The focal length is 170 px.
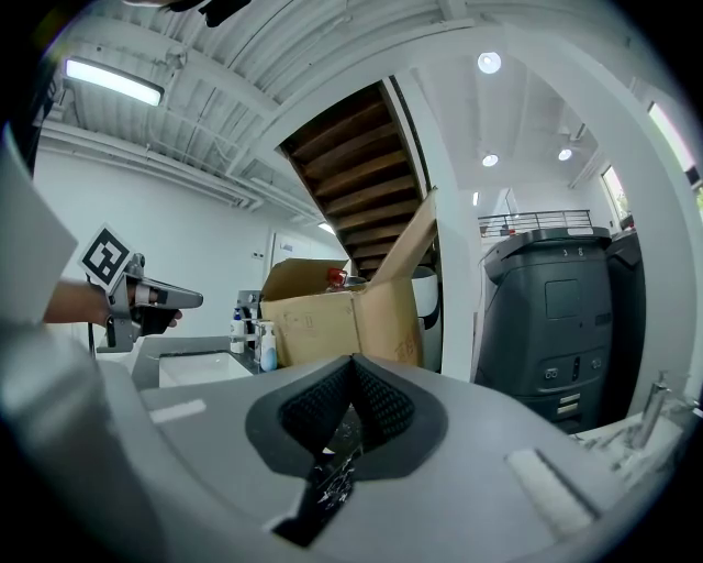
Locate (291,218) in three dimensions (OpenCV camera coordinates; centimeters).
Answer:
(-118.6, -112.5, 306.9)

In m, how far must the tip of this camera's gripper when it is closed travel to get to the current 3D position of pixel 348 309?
0.268

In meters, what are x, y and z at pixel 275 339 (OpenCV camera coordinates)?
(-0.270, 0.225, 0.534)

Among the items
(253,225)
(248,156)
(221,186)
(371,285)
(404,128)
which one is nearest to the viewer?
(371,285)

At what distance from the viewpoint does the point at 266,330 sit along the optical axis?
1.765 feet

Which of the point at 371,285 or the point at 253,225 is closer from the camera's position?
the point at 371,285

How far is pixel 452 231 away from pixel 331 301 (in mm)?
450

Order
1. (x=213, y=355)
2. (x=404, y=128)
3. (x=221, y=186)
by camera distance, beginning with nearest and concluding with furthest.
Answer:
1. (x=213, y=355)
2. (x=404, y=128)
3. (x=221, y=186)

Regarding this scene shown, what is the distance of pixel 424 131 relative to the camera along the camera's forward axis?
0.574 m

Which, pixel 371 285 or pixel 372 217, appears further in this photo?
pixel 372 217

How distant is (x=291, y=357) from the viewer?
0.524 metres

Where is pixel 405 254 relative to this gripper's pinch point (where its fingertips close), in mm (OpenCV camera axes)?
(157, -111, 343)

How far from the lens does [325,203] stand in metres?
2.080

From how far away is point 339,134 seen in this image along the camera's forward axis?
1.360m

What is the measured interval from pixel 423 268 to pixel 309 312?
3.666ft

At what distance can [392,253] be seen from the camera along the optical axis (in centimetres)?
33.4

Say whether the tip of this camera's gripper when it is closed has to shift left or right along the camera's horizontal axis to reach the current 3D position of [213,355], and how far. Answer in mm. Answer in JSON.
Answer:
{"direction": "left", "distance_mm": 586}

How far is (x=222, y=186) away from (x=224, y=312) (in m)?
1.813

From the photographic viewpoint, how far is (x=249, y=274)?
8.123ft

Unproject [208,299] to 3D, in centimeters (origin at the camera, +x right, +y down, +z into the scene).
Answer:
(-202.7, 34.1, 190.2)

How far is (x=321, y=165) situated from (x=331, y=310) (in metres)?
1.798

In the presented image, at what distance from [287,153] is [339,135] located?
2.101 ft

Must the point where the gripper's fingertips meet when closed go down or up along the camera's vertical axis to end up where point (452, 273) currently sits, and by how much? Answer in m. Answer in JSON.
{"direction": "up", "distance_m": 0.060}

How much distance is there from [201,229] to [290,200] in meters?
1.409

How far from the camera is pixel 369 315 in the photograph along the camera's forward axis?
38.8cm

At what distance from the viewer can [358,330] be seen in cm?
36.9

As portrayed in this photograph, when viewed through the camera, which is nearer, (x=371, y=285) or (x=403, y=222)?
(x=371, y=285)
